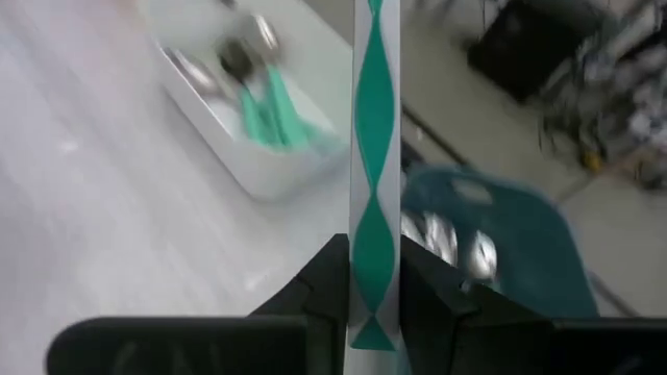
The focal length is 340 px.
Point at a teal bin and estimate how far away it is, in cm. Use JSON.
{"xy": [490, 206], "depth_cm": 29.0}
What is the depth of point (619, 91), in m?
2.219
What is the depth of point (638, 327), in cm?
3.5
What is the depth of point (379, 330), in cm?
8.2
